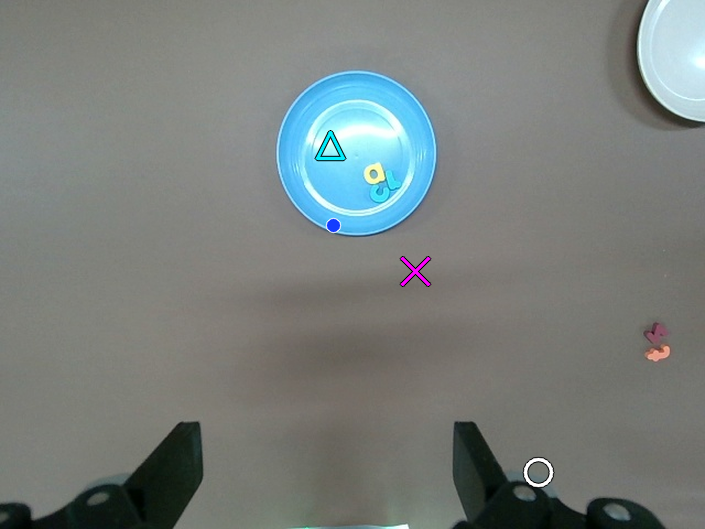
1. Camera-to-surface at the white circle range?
0.636 m
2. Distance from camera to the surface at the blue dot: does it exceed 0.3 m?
yes
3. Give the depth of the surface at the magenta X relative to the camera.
0.579 m
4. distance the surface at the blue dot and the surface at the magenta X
0.128 m
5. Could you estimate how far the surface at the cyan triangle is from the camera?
0.544 m
